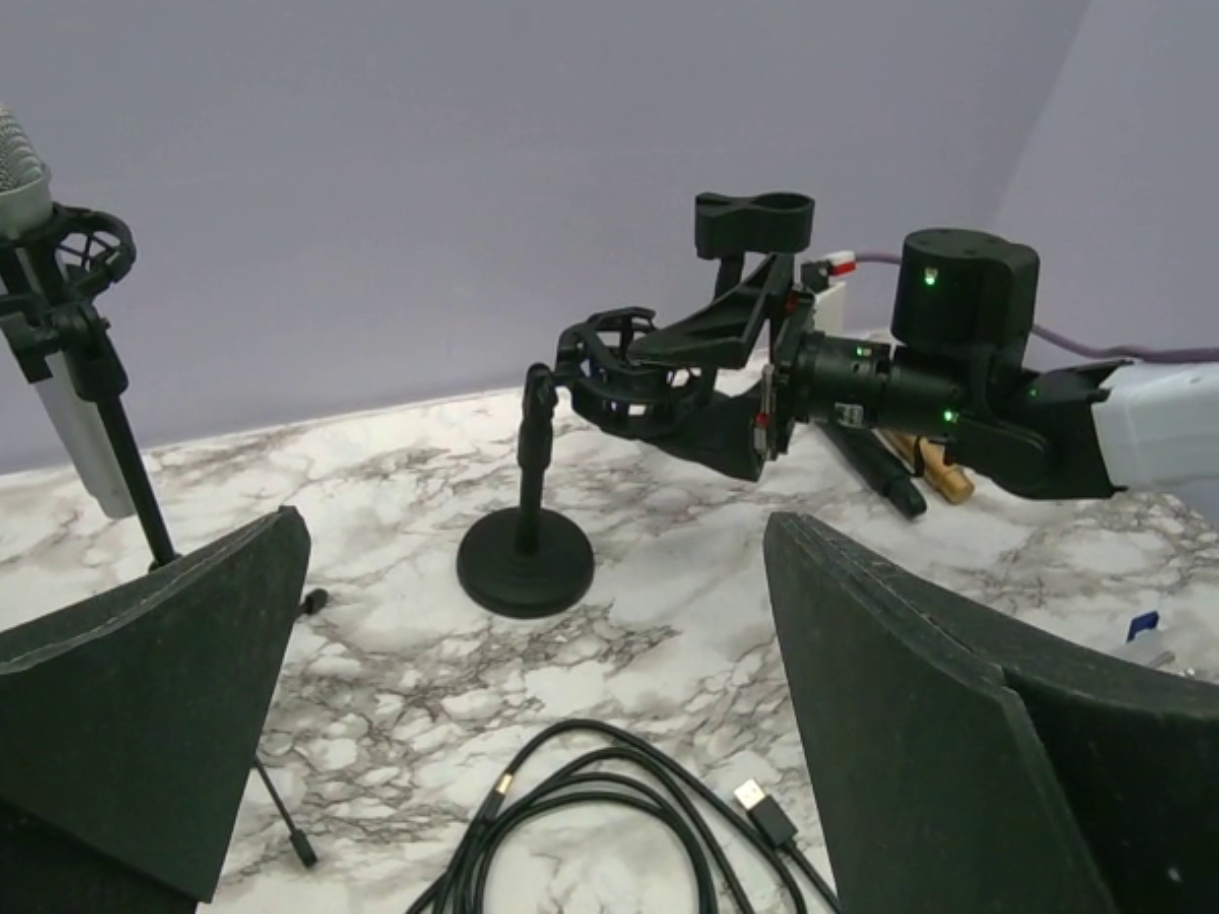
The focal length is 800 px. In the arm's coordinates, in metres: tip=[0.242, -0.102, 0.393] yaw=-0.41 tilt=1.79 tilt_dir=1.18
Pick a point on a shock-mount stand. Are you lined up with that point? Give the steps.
Shock-mount stand: pixel (638, 380)
Going straight down, the gripper lands: below the picture
Offset right in the picture ≈ 0.060 m
Offset up in the picture ≈ 0.321 m
Picture right, in the arm's axes = (cos(yaw), sin(yaw)) = (cos(-0.41), sin(-0.41)) = (0.917, -0.399)
Picture up, in the arm's axes = (-sin(yaw), cos(yaw)) = (0.399, 0.917)
Move = offset right × picture right + offset up × picture up = 0.060 × (0.917, -0.399) + 0.321 × (0.399, 0.917) = (0.183, 0.270) m
Goal = tip + move = (0.242, -0.102) + (0.183, 0.270) = (0.425, 0.168) m
Distance to move = √(0.183² + 0.270²) = 0.326 m
Lined up (within 0.02 m)? 0.326 ≥ 0.02, so no
